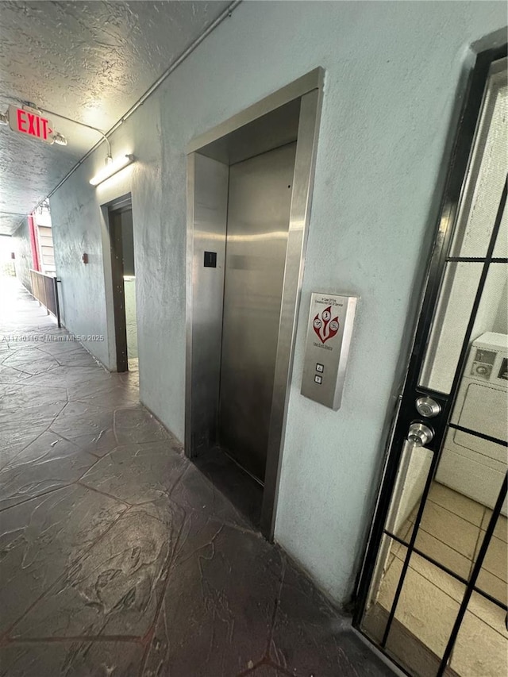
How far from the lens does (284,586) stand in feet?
4.37

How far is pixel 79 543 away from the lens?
1485mm

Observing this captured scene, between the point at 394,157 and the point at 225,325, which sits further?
the point at 225,325

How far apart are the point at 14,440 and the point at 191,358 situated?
1.80 metres

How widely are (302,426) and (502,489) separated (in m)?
0.71

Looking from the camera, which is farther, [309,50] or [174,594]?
[174,594]

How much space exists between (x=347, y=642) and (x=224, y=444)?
1.41 meters

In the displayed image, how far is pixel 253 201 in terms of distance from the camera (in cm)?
178

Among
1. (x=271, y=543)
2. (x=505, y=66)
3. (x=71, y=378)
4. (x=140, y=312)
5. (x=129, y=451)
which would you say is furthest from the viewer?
(x=71, y=378)

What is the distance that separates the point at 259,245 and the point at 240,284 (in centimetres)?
31

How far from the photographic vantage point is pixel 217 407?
227cm

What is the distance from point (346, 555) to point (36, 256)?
12646 millimetres

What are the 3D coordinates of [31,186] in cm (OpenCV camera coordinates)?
(-429, -294, 510)

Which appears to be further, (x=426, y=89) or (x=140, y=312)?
(x=140, y=312)

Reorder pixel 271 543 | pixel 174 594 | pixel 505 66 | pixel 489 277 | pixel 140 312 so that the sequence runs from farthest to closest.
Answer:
pixel 140 312, pixel 271 543, pixel 174 594, pixel 489 277, pixel 505 66

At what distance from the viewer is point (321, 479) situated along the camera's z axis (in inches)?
49.1

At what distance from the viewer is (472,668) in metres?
1.09

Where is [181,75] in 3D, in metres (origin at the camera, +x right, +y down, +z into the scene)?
(-0.49, -1.76, 1.77)

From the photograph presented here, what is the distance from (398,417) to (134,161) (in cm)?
294

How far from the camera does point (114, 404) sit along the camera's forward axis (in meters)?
2.98

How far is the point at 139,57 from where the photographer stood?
1.75 meters

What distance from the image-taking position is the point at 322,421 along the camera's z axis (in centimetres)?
120

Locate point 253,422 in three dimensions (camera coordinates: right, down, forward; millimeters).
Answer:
(-3, 644, 2025)
